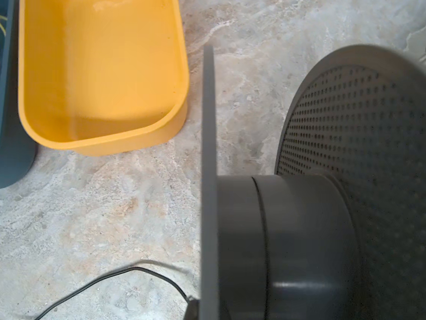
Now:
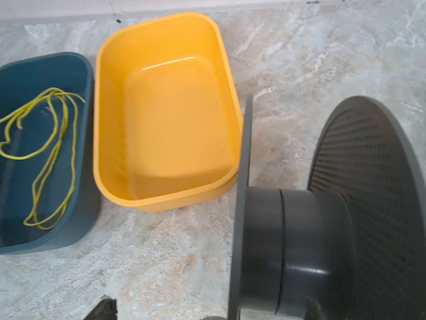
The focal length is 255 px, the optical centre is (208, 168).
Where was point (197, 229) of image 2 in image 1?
[141, 172]
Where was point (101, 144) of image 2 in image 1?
[28, 77]
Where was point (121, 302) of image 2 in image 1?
[61, 243]
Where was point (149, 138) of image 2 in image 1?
[92, 74]
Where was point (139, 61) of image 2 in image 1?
out of view
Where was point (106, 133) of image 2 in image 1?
[36, 65]
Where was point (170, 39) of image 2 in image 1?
out of view
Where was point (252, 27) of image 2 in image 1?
out of view
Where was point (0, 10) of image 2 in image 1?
out of view
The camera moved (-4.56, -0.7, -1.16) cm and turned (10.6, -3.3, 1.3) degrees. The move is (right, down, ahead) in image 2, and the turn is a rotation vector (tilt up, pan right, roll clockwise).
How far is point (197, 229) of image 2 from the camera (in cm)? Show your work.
In image 1: (141, 172)
Lens distortion: small, but non-square pixels can throw off triangulation
Estimated depth ≈ 29.8 cm
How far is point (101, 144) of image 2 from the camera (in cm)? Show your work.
In image 1: (28, 77)
Lens distortion: small, but non-square pixels can throw off triangulation
Estimated depth ≈ 28.8 cm
